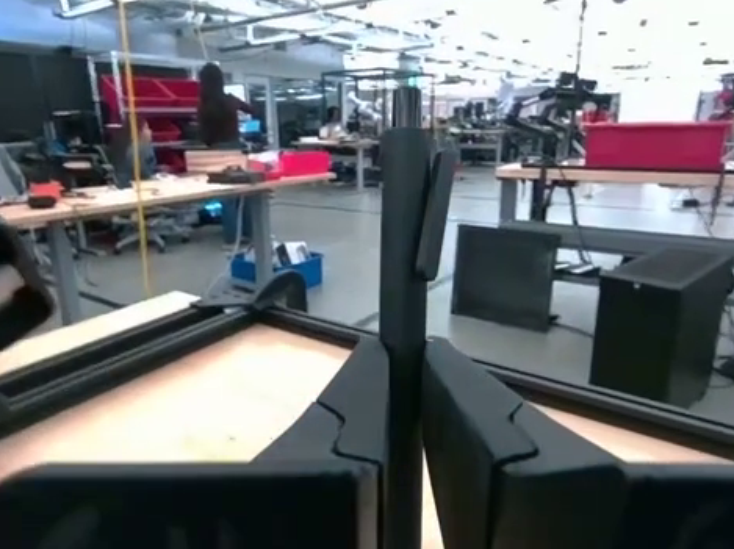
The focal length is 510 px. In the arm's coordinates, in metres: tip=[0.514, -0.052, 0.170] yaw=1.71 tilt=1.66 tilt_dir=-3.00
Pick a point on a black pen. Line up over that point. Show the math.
Black pen: at (402, 241)
Where the gripper would land: (398, 357)
Offset right in the image ≈ 0.001 m
Offset up in the image ≈ -0.002 m
Image right, in the arm's axes = (cos(yaw), sin(yaw)) = (cos(1.71), sin(1.71)) = (-0.139, 0.990)
Image up, in the arm's axes = (-sin(yaw), cos(yaw)) = (-0.990, -0.139)
Move = offset right × image right + offset up × image up = 0.001 × (-0.139, 0.990) + (-0.002) × (-0.990, -0.139) = (0.002, 0.001) m
New position = tip + move = (0.514, -0.052) + (0.002, 0.001) = (0.516, -0.051) m
Distance to move = √(0.002² + 0.001²) = 0.002 m
Lined up to begin with (within 0.02 m)? 0.002 < 0.02, so yes
